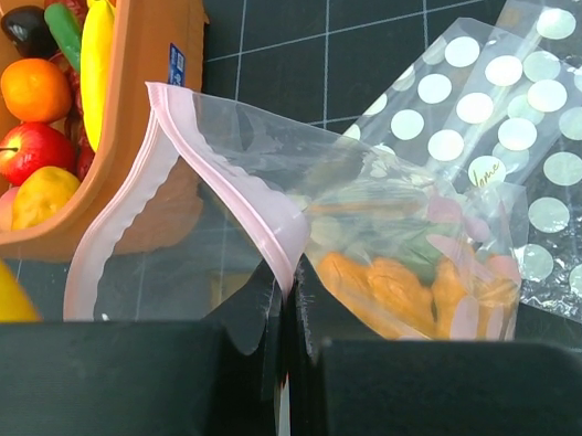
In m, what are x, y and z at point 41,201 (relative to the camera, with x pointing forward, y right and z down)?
(0.418, -0.243, -0.016)

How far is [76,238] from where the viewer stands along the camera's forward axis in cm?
36.8

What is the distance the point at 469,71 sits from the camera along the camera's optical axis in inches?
15.15

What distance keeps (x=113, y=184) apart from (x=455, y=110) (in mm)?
298

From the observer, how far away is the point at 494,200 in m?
0.356

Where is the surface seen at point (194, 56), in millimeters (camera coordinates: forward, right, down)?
(479, -107, -180)

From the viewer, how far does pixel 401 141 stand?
1.291ft

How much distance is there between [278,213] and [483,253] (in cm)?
26.5

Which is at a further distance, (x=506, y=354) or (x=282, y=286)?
(x=282, y=286)

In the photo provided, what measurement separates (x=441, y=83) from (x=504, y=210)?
0.129 metres

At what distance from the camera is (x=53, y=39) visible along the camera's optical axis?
0.533 m

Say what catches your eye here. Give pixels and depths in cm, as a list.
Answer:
- pink zipper [271,218]: 12.5 cm

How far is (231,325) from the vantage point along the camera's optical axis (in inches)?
3.25

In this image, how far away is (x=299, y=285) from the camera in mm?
108

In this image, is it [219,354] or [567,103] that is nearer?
[219,354]

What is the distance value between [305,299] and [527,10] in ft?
1.356

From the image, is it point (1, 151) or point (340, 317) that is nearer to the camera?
point (340, 317)

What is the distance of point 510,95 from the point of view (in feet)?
1.212
